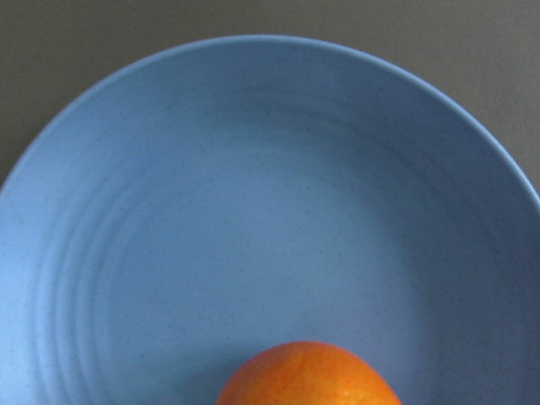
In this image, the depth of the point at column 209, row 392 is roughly 17.4cm.
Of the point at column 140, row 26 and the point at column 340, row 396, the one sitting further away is the point at column 140, row 26.
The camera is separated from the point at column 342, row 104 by 15.9cm.
